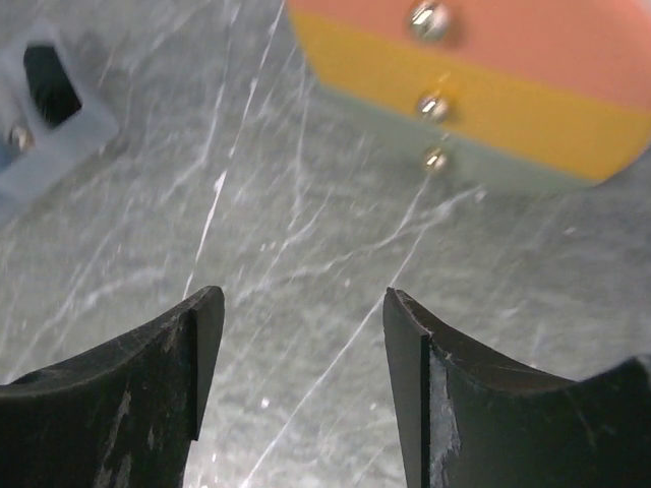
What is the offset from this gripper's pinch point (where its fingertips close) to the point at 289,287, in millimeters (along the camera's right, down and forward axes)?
(-27, 23, 271)

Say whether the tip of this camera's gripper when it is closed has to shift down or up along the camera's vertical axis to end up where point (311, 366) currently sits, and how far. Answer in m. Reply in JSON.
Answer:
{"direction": "down", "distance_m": 0.092}

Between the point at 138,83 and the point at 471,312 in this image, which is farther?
the point at 138,83

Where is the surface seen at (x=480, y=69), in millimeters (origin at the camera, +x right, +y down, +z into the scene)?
(82, -93, 234)

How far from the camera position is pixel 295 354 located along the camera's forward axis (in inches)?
15.84

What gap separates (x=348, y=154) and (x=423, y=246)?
120 millimetres

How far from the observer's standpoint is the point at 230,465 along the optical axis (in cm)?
39.3

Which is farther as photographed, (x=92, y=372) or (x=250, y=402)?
(x=250, y=402)

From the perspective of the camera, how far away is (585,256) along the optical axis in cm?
35.8

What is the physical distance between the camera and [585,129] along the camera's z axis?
236 mm

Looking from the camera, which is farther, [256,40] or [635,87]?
[256,40]

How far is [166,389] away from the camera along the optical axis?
0.336ft

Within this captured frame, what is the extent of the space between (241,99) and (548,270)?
357 mm

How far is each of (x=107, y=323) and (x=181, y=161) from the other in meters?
0.19

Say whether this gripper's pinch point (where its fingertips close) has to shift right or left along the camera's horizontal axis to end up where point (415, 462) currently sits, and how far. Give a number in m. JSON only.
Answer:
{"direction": "right", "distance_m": 0.029}

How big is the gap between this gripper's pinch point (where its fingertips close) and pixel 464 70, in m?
0.17

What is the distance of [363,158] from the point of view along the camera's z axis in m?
0.43

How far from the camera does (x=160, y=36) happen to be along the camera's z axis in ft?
1.81

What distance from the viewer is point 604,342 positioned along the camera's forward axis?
0.34 m

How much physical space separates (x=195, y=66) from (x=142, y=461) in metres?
0.52

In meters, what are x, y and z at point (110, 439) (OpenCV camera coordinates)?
(-0.036, 0.033, 0.074)

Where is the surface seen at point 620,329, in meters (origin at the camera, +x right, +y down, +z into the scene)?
(0.227, 0.066, 0.338)

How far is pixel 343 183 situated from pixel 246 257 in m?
0.12

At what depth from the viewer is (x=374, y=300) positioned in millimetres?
395

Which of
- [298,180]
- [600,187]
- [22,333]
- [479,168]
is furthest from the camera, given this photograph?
[22,333]

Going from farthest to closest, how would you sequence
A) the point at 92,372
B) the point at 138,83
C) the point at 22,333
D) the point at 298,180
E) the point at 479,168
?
the point at 138,83 > the point at 22,333 > the point at 298,180 > the point at 479,168 > the point at 92,372

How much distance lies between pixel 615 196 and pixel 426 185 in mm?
153
